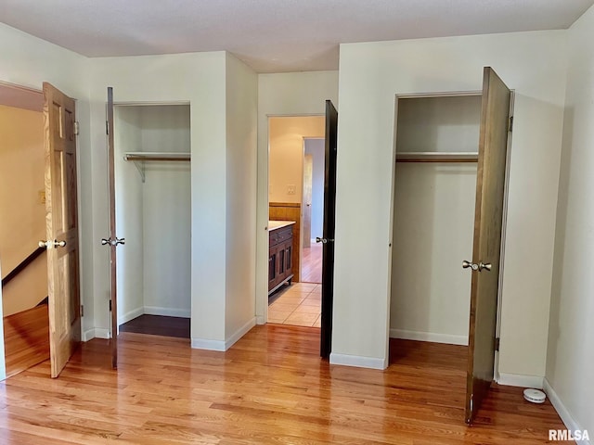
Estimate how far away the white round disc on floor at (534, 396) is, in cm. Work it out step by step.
Endpoints: (522, 394), (546, 397)
Physical span ≈ 15.5 cm
Apparent span = √((546 − 522)² + (397 − 394)²) = 24 px
Focal length ≈ 460 px
Distance from the camera = focal length × physical span ÷ apparent span = 460 × 15.5 ÷ 24 = 297.1 cm
